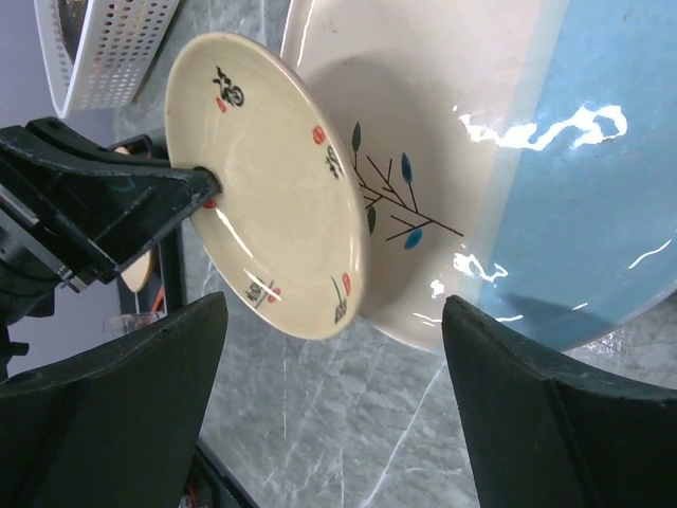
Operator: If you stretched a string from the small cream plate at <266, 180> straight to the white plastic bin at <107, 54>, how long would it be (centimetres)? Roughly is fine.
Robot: about 36cm
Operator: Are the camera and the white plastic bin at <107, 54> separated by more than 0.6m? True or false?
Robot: false
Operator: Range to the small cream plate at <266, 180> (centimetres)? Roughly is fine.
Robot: about 22cm
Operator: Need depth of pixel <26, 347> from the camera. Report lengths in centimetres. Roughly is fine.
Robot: about 33cm
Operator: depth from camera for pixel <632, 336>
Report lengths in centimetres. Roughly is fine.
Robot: about 16cm
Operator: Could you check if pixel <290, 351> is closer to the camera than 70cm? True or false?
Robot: true
